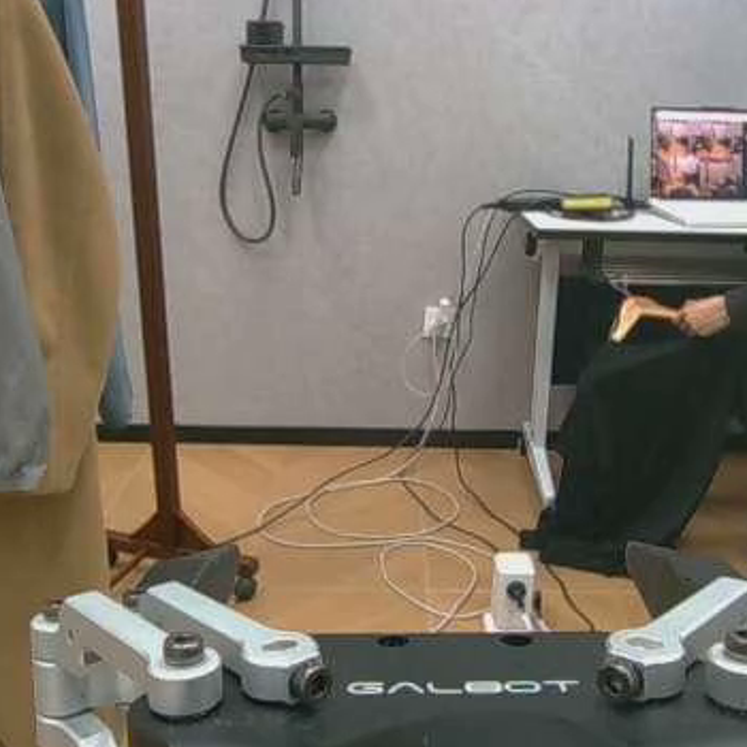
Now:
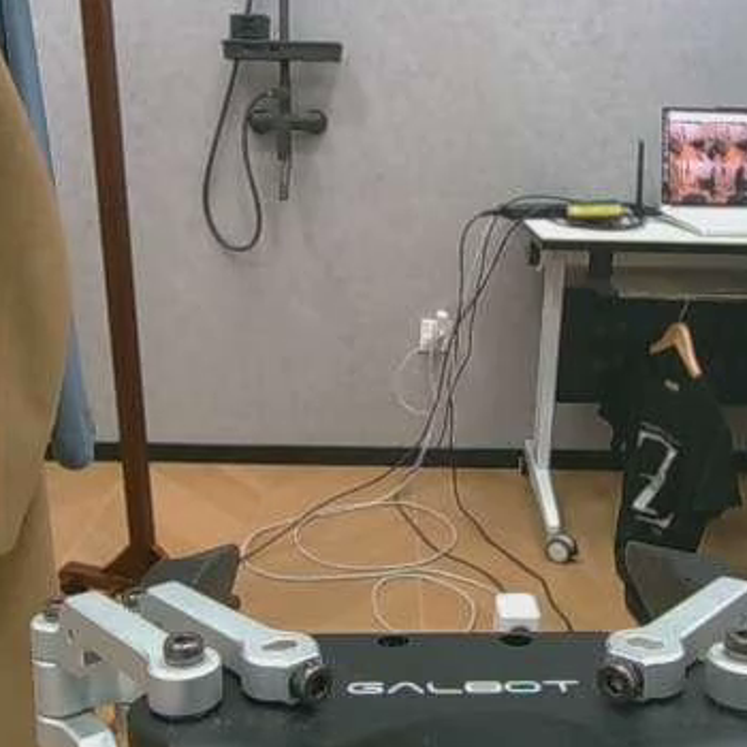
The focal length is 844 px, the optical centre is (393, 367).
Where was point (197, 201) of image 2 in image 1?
[215, 196]
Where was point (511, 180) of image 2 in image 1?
[509, 175]
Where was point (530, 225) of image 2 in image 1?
[527, 216]
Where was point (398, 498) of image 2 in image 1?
[403, 475]
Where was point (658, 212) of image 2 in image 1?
[647, 204]
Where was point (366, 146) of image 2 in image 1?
[373, 144]
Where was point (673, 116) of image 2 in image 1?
[661, 115]
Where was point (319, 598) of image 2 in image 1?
[329, 564]
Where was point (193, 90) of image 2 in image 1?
[211, 92]
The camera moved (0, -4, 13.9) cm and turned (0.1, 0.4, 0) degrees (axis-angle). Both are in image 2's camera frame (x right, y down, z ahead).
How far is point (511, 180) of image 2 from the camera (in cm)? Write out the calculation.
Match in image 1: (509, 175)
Lens distortion: small
With the camera's turn undone = (509, 175) rotated by (-0.1, -0.4, 0) degrees = (503, 177)
Parallax in x = 503 − 511 = -8 px, too small to triangulate
Depth ≈ 216.9 cm
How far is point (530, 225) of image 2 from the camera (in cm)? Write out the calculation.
Match in image 1: (527, 216)
Lens distortion: small
With the camera's turn undone = (527, 216) rotated by (-0.1, -0.4, 0) degrees = (521, 218)
Parallax in x = 521 − 530 = -9 px, too small to triangulate
Depth ≈ 183.3 cm
